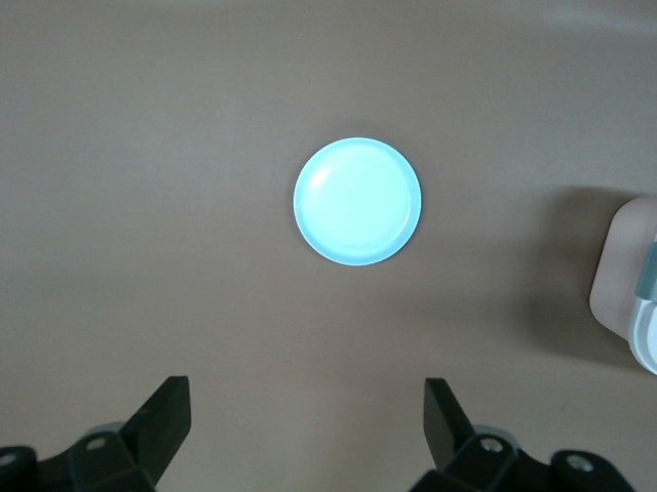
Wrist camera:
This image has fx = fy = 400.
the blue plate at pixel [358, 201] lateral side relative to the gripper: Right
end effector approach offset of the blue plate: 43.6 cm
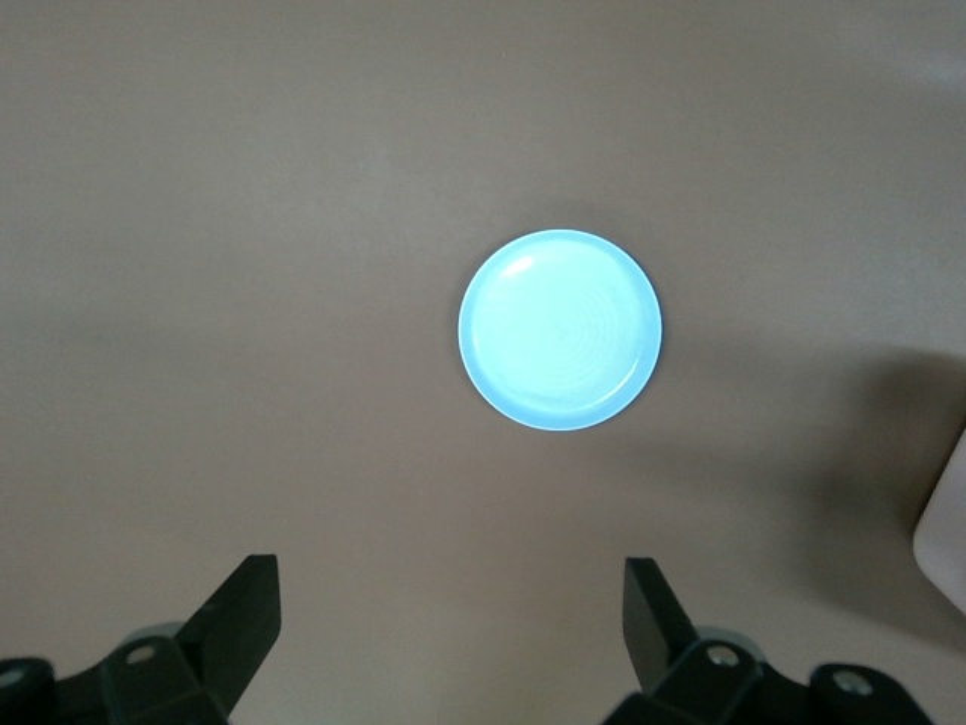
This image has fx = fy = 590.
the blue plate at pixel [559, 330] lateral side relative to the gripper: Right
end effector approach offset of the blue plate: 39.1 cm
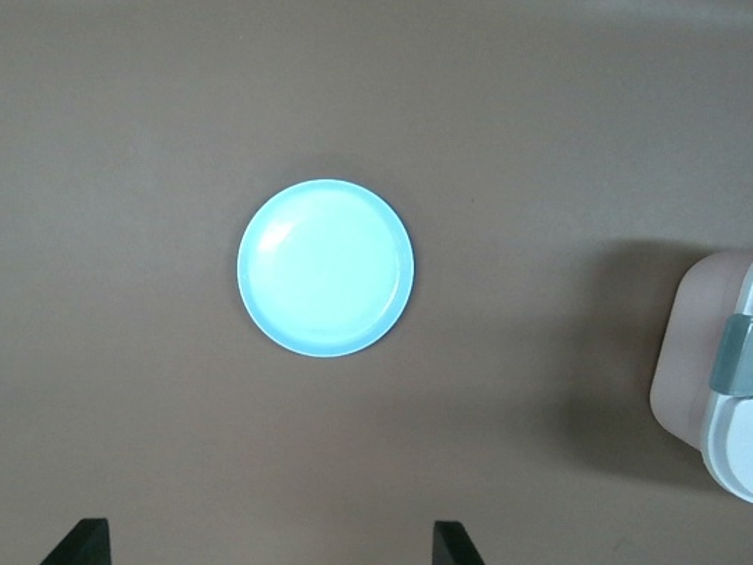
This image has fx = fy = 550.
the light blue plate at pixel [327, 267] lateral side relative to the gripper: Right
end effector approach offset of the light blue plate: 43.3 cm
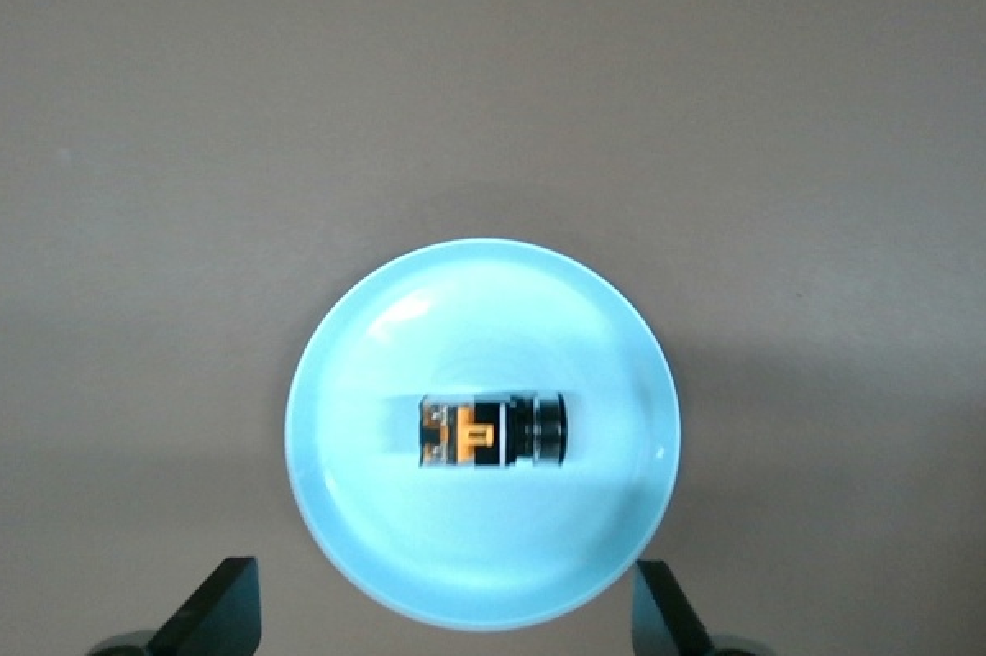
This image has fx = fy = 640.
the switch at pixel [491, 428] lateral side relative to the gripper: Right
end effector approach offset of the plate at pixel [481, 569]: 14.6 cm
